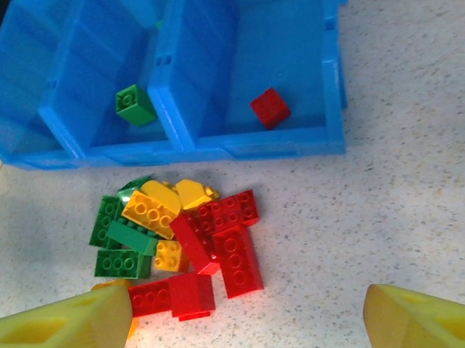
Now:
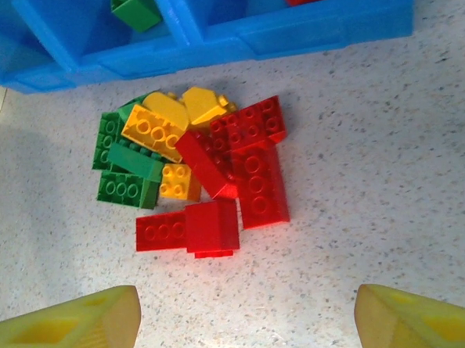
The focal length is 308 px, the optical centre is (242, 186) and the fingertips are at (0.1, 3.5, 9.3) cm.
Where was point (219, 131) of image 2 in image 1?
[206, 215]
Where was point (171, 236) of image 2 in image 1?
[156, 302]
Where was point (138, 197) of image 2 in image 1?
[134, 269]
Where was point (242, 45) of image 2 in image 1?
[225, 153]
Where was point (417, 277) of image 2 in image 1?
[361, 334]
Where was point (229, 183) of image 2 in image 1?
[214, 259]
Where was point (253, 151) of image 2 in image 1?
[232, 233]
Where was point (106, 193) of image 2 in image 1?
[102, 269]
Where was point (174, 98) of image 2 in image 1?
[168, 186]
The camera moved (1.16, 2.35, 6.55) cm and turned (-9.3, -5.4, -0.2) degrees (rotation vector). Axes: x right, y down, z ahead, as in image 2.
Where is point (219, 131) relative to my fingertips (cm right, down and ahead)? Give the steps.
Same point in image 1: (206, 215)
Lens distortion: small
Corrected for the turn = (206, 215) rotated by (9.3, 5.4, 0.2) degrees = (235, 165)
Shift in y = 165 - 131 = 34 px
Pixels from centre = 165 - 186 = -21 px
Depth = (focal length · move down - pixels from centre · move ahead) / shift = (308 · 2.35 - (-21) · 6.55) / 34 = (723.8 - (-137.55)) / 34 = 861.35 / 34 = 25.3 cm
Right of the camera = (x - centre x) · depth / focal length = (219 - 242) · 25.3 / 308 = -1.9 cm
Down from the camera = (y - centre y) · depth / focal length = (131 - 186) · 25.3 / 308 = -4.5 cm
From the fingertips = (right, down, depth) - fingertips = (-1.9, -4.5, 25.3) - (0.1, 3.5, 9.3) = (-2.0, -8.0, 16.0) cm
Between the fingers? no
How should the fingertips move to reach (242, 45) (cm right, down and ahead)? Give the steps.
Same point in image 1: (225, 153)
Lens distortion: small
Corrected for the turn = (225, 153) rotated by (9.3, 5.4, 0.2) degrees = (254, 101)
Shift in y = 101 - 45 = 56 px
Pixels from centre = 101 - 186 = -85 px
Depth = (focal length · move down - pixels from centre · move ahead) / shift = (308 · 2.35 - (-85) · 6.55) / 56 = (723.8 - (-556.75)) / 56 = 1280.55 / 56 = 22.9 cm
Right of the camera = (x - centre x) · depth / focal length = (242 - 242) · 22.9 / 308 = 0.0 cm
Down from the camera = (y - centre y) · depth / focal length = (45 - 186) · 22.9 / 308 = -10.5 cm
From the fingertips = (right, down, depth) - fingertips = (0.0, -10.5, 22.9) - (0.1, 3.5, 9.3) = (-0.1, -14.0, 13.6) cm
Between the fingers? no
